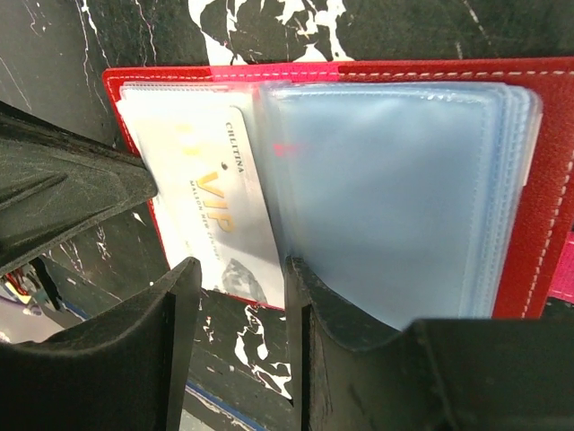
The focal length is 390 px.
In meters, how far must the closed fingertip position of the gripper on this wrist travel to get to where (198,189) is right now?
0.03

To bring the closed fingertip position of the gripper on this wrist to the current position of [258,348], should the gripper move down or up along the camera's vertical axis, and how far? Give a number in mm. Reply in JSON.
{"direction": "down", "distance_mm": 55}

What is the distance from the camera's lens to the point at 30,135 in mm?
138

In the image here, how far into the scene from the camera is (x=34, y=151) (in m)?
0.14

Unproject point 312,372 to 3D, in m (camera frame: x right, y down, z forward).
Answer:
(0.005, 0.032, 0.080)

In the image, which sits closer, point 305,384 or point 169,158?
point 305,384

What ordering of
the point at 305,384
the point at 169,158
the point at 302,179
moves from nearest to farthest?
the point at 305,384 → the point at 302,179 → the point at 169,158

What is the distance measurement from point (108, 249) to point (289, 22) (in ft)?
0.62

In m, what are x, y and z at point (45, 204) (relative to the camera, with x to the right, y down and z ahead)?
(-0.097, -0.005, 0.149)

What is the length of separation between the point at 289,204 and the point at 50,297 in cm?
32.5

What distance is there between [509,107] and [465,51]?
1.6cm

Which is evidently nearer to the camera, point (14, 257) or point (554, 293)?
point (554, 293)

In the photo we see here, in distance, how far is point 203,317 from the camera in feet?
0.75

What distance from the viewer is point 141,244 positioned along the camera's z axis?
0.711 feet

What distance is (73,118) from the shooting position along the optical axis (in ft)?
0.59

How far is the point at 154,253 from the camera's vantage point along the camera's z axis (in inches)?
8.41

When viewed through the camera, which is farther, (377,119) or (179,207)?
(179,207)

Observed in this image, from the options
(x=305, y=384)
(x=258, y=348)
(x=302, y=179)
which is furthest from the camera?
(x=258, y=348)

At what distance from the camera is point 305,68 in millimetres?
112

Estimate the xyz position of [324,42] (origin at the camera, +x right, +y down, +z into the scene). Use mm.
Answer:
(10, -46, 106)

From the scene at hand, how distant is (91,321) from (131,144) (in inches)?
4.15

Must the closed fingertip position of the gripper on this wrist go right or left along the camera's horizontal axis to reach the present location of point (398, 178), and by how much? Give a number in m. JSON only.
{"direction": "right", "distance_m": 0.049}

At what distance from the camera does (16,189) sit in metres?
0.14

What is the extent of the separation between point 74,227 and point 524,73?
0.16 meters

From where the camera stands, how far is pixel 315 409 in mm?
78

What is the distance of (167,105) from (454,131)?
0.10m

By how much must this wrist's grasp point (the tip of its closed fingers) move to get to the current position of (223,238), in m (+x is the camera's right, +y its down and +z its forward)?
(-0.008, -0.010, 0.012)
